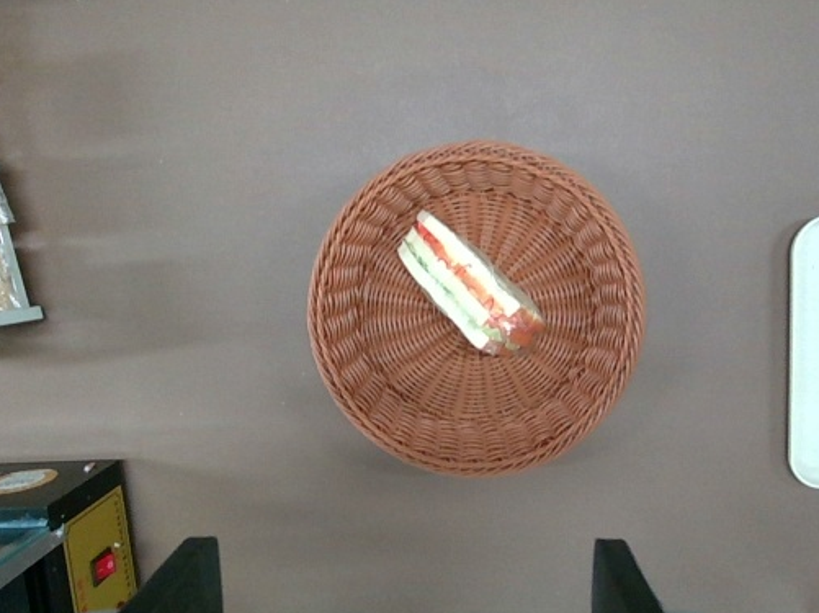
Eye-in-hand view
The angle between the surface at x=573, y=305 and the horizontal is 7°.
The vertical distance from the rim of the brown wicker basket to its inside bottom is 47mm.
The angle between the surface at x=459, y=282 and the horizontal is 42°.
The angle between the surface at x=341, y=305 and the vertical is 34°.
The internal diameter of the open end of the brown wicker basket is 275mm.
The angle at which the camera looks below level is 82°.
